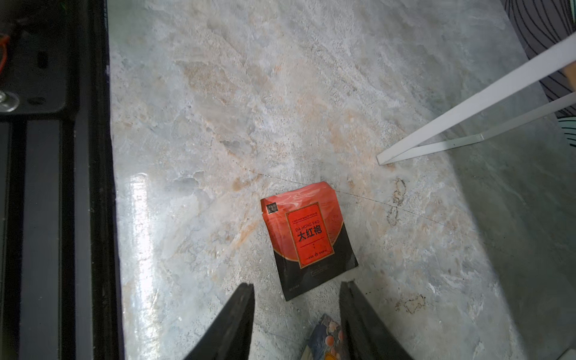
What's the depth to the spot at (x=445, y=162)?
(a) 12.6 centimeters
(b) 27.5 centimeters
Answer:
(b)
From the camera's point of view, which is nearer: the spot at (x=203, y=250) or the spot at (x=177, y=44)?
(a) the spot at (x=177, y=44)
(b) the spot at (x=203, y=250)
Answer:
(b)
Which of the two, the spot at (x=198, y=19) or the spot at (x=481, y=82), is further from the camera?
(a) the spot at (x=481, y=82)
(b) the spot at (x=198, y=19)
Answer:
(a)
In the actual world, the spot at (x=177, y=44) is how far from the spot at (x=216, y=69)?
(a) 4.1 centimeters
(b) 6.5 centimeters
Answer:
(a)
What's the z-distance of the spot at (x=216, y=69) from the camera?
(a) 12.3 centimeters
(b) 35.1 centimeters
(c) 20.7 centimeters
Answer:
(c)
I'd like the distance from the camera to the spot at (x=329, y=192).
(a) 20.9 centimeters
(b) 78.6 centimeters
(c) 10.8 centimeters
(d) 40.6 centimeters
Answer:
(a)
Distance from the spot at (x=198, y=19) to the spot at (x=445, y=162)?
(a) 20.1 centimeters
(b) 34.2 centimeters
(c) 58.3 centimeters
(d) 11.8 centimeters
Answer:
(b)
